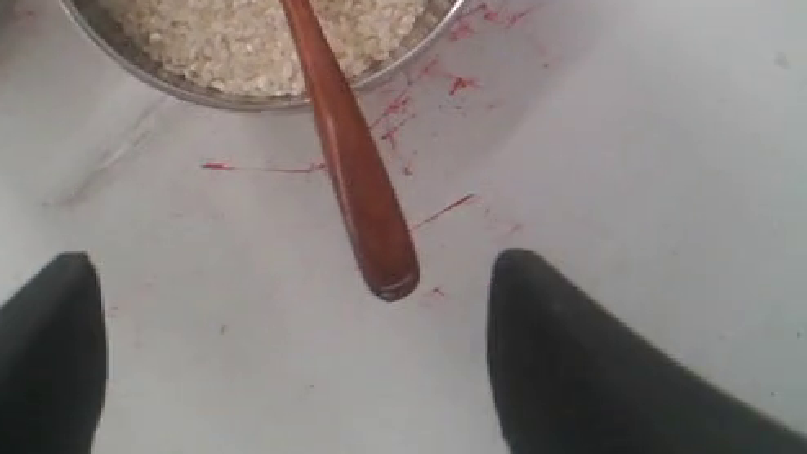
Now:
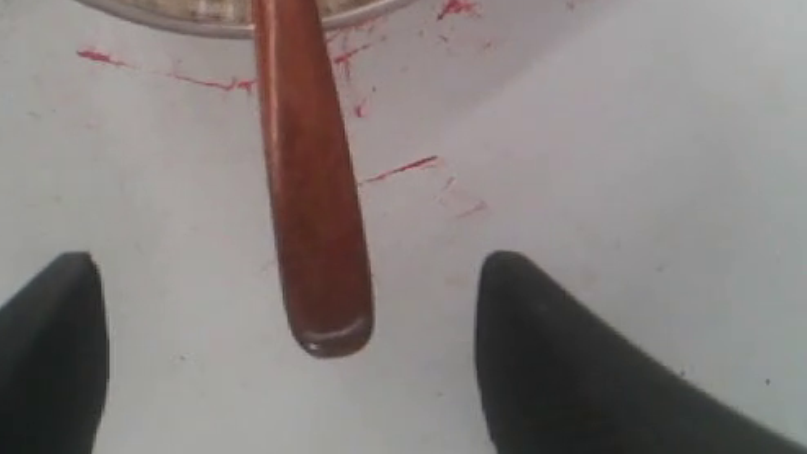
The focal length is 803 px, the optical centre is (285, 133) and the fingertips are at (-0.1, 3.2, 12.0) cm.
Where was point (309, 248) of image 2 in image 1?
[365, 224]
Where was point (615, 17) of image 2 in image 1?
[581, 69]
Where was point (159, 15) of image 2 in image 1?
[248, 104]
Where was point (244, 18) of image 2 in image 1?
[303, 98]
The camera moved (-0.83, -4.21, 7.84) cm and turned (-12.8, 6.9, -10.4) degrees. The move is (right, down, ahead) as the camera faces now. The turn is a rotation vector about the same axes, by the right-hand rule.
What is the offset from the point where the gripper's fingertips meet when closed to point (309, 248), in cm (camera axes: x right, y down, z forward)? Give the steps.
In image 1: (365, 224)
Lens distortion: small
Without the rotation = (365, 224) rotated by (12.8, -6.9, 10.4) degrees = (267, 49)
Shift in y = 49 - 248 = -199 px
Pixels from centre = 49 - 133 = -84 px
Depth = (focal length · move down - pixels from centre · move ahead) / shift = (803 · (-4.21) - (-84) · 7.84) / (-199) = (-3380.63 - (-658.56)) / (-199) = -2722.07 / (-199) = 13.7 cm
Right of the camera = (x - centre x) · depth / focal length = (309 - 285) · 13.7 / 803 = 0.4 cm
Down from the camera = (y - centre y) · depth / focal length = (248 - 133) · 13.7 / 803 = 2.0 cm
Offset = (right, down, depth) - fingertips = (0.4, 2.0, 13.7) - (-0.1, 3.2, 12.0) = (0.5, -1.2, 1.7) cm
If I closed now, would that point be between the fingertips? no
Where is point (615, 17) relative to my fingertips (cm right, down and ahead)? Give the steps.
In image 1: (581, 69)
Lens distortion: small
Without the rotation = (581, 69) rotated by (12.8, -6.9, 10.4) degrees = (507, -64)
Shift in x = 507 - 615 = -108 px
Pixels from centre = 507 - 285 = 222 px
Depth = (focal length · move right - pixels from centre · move ahead) / shift = (803 · (-0.83) - 222 · 7.84) / (-108) = (-666.49 - 1740.48) / (-108) = -2406.97 / (-108) = 22.3 cm
Right of the camera = (x - centre x) · depth / focal length = (615 - 285) · 22.3 / 803 = 9.2 cm
Down from the camera = (y - centre y) · depth / focal length = (17 - 133) · 22.3 / 803 = -3.2 cm
Offset = (right, down, depth) - fingertips = (9.2, -3.2, 22.3) - (-0.1, 3.2, 12.0) = (9.3, -6.4, 10.3) cm
If I closed now, would that point be between the fingertips? no
